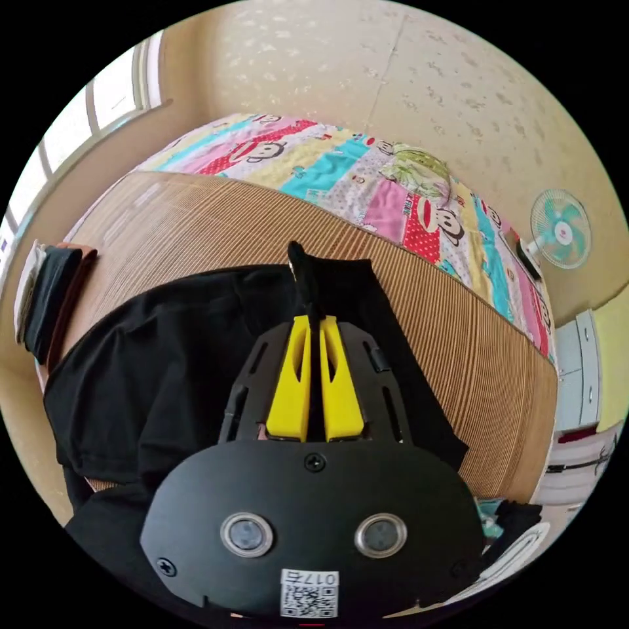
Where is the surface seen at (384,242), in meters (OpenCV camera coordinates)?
(0.164, -0.184, 0.382)

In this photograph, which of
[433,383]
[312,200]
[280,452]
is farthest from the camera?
[312,200]

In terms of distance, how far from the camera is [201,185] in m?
0.39

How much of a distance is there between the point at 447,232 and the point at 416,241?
163 millimetres

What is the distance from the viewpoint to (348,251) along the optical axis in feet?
1.17

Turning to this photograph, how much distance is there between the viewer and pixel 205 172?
0.41m

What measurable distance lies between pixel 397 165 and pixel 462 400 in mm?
796

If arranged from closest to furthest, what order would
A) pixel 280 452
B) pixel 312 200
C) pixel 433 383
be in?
pixel 280 452
pixel 433 383
pixel 312 200

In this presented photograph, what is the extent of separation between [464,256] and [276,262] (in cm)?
52.8

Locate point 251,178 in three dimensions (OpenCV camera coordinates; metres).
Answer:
(-0.175, -0.405, 0.407)

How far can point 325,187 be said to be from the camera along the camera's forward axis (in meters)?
0.43

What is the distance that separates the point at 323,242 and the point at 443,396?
1.262 ft

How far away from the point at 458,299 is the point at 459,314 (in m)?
0.04

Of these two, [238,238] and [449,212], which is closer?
[238,238]

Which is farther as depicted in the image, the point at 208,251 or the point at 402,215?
the point at 402,215

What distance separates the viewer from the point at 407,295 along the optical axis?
33.5 cm

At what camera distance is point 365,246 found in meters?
0.37

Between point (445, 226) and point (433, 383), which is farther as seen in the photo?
point (445, 226)

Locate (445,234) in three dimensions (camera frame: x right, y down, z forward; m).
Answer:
(0.395, -0.259, 0.426)

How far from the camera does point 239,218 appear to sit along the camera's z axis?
350 millimetres

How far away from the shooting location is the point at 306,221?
0.37 metres

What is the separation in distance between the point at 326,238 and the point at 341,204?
14.7 cm

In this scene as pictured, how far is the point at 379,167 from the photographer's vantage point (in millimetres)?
526
